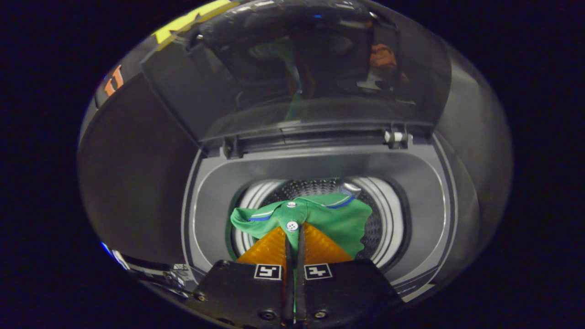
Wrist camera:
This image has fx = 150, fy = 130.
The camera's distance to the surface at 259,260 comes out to 8.0 cm.
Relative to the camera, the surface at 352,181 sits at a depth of 18.2 cm.
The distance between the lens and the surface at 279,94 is 14.3 cm.
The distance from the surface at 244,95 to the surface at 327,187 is 16.8 cm.
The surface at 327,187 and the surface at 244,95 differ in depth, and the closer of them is the surface at 244,95.
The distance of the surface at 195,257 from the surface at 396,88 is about 34.8 cm.
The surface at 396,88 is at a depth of 11.2 cm.
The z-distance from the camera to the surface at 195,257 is 12.3 cm.
